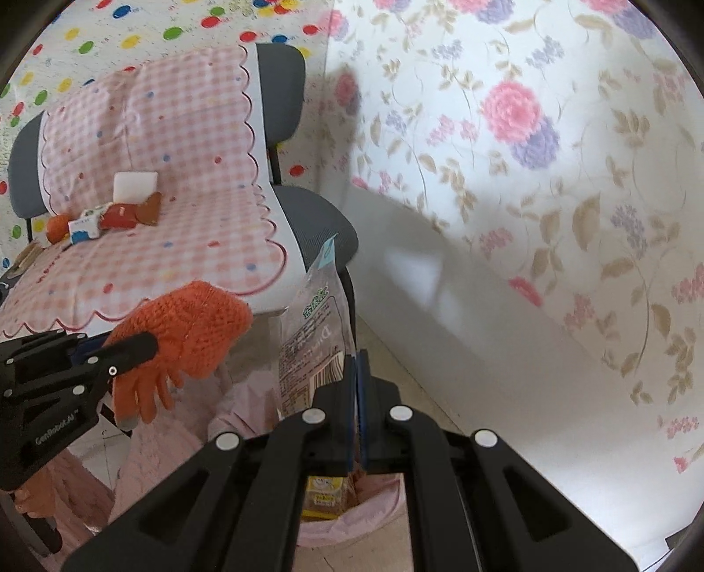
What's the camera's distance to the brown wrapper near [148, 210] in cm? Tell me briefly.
Maybe 37.4 centimetres.
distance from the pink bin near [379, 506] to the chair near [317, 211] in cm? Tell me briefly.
~40.8 centimetres
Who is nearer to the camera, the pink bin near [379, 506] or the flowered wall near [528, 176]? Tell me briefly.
Going with the pink bin.
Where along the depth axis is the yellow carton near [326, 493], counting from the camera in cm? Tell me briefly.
Estimated at 32.4 centimetres.
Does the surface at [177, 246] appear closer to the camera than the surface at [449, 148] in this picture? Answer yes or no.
Yes.
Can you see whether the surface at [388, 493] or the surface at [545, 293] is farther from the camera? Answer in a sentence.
The surface at [545, 293] is further.
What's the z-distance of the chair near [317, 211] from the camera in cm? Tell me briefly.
38.3 centimetres or so.
